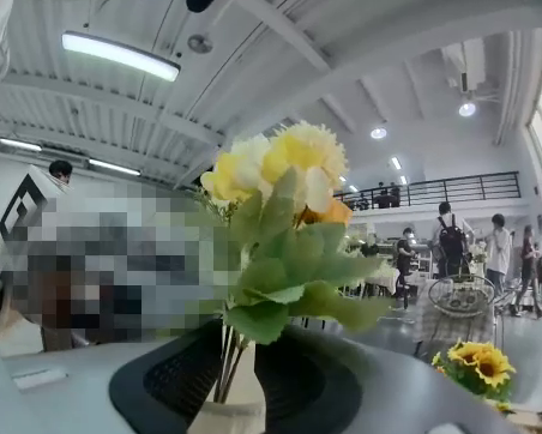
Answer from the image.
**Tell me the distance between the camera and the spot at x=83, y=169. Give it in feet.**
approximately 9.7 feet

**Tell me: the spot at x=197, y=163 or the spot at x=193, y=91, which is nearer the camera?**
the spot at x=193, y=91

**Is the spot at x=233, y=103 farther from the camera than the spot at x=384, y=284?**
nope

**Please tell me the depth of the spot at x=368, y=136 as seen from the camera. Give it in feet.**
approximately 20.4 feet

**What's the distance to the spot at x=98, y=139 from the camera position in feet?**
approximately 8.4 feet

